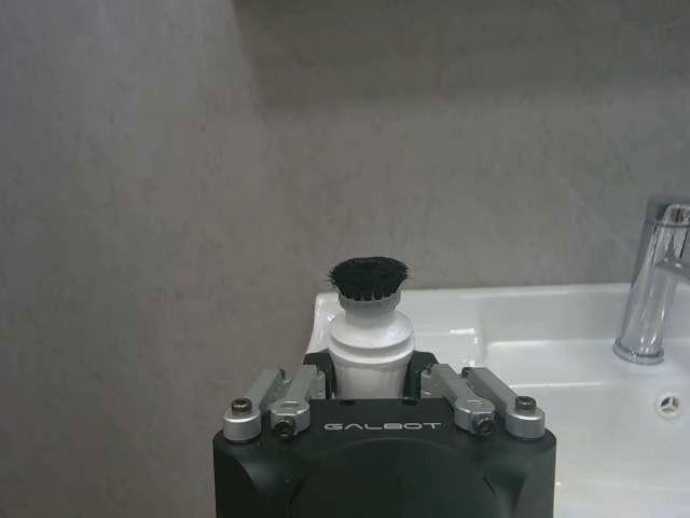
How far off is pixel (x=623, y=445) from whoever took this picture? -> 46.3 centimeters
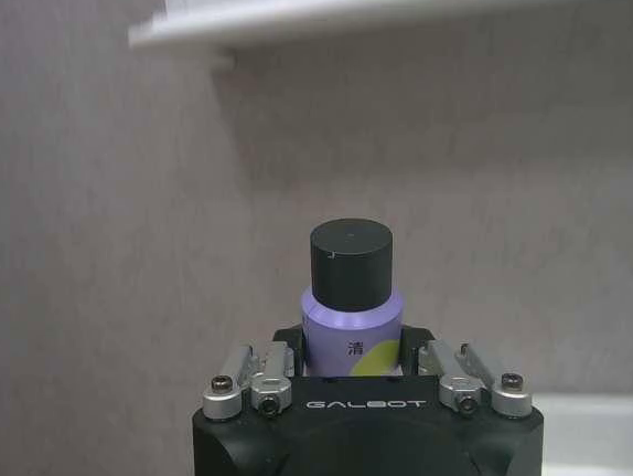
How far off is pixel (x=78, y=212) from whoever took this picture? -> 52.7 centimeters
